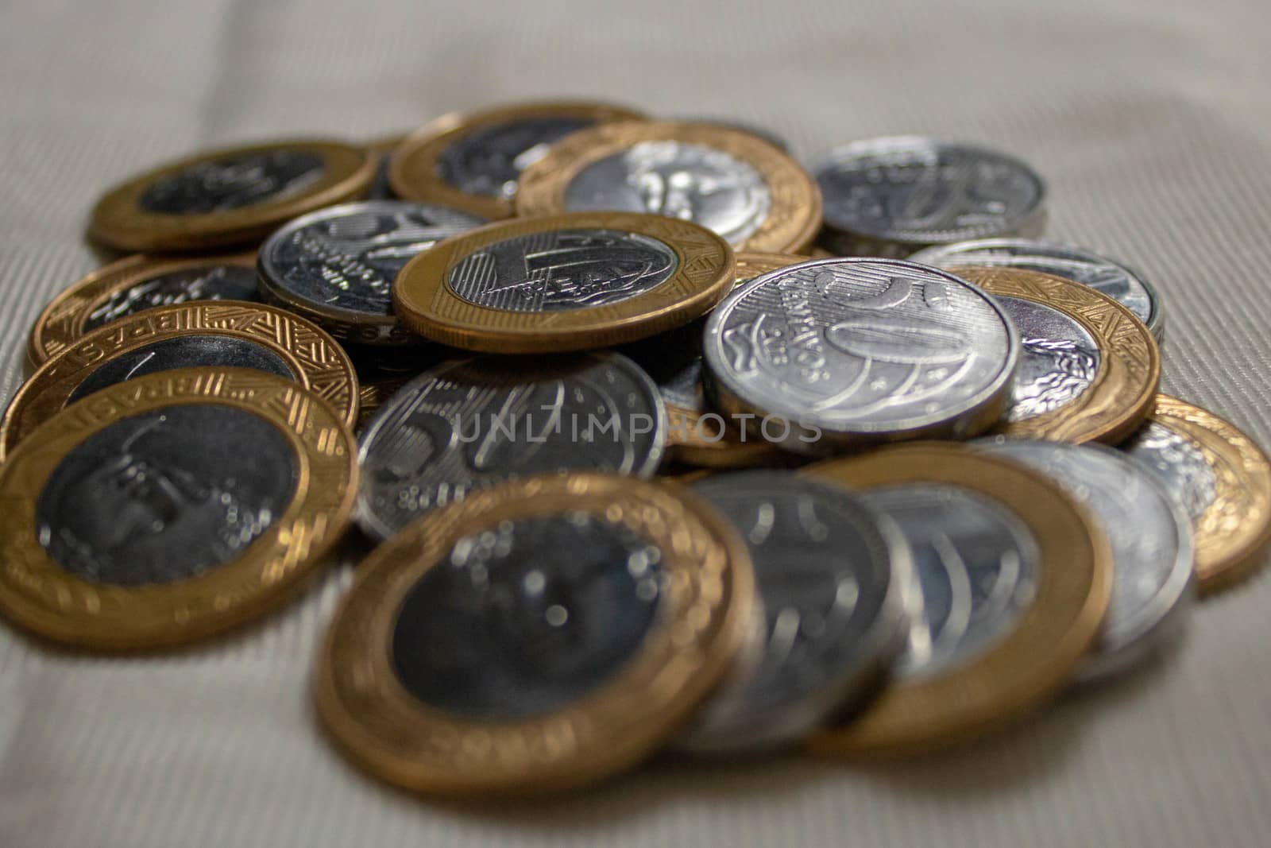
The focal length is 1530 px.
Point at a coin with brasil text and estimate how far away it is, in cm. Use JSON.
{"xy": [535, 637], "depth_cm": 9.2}
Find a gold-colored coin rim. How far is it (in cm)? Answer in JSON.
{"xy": [554, 733], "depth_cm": 8.8}
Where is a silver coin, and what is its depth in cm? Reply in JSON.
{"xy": [859, 354], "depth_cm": 11.1}
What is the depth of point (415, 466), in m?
0.108
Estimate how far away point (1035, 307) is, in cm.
12.2
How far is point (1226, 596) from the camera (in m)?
0.101
